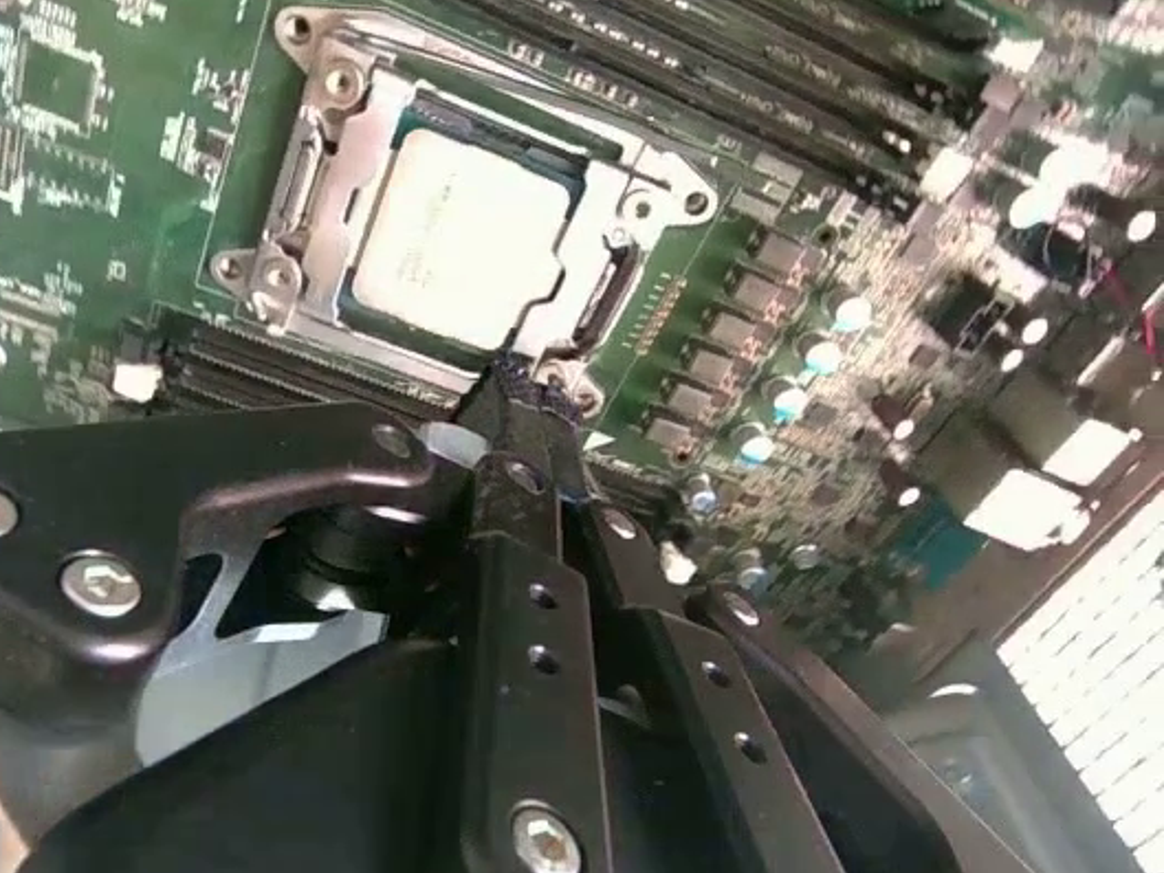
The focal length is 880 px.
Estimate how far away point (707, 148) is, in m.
0.190
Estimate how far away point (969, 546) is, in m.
0.234
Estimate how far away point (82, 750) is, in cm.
6.7
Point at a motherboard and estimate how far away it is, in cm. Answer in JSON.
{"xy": [45, 183], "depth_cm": 19.8}
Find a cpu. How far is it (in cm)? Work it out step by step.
Pixel: (460, 238)
Endpoints: (377, 211), (554, 277)
Span in pixels = sqrt((554 - 377)^2 + (277 - 211)^2) = 189 px
Real span ≈ 4.2 cm
Depth = focal length * real span / span in pixels = 880 * 4.2 / 189 = 19.6 cm
